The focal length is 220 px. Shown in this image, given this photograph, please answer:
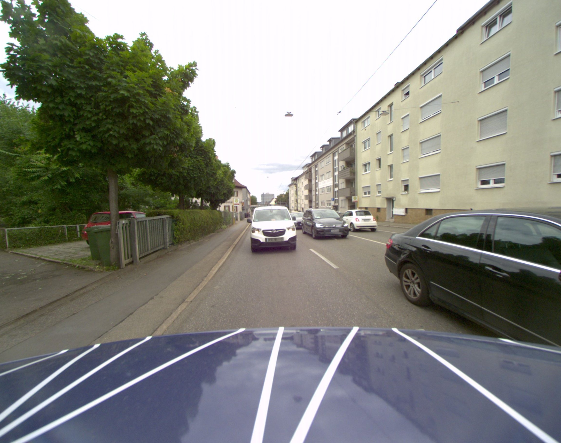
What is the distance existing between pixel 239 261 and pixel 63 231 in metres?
12.0

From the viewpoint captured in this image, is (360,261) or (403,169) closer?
(360,261)

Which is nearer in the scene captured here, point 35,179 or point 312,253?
point 312,253

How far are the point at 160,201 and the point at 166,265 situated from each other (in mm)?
11530

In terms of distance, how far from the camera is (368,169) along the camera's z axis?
27362 mm

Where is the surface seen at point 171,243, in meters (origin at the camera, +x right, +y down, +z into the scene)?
(-4.20, 0.86, 8.56)

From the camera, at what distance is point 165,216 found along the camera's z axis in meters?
8.34

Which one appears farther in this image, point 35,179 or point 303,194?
point 303,194

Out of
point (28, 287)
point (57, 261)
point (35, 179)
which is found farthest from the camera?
point (35, 179)

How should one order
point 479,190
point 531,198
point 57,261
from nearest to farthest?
1. point 57,261
2. point 531,198
3. point 479,190

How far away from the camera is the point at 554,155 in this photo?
9.93 meters

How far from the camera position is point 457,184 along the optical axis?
14.9 metres

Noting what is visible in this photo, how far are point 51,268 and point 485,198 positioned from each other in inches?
805

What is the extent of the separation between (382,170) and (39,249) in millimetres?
27292

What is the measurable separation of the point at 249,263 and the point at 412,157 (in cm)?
1862

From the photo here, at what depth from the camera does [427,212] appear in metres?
17.9

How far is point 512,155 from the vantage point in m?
11.6

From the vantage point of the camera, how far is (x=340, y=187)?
36469 mm

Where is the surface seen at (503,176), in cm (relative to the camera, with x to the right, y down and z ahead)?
(1251, -252, 1221)

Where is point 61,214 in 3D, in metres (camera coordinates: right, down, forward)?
(-13.19, -0.43, 13.37)

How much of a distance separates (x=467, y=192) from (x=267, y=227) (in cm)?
1411

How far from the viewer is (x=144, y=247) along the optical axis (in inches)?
261

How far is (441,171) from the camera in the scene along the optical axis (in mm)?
16101
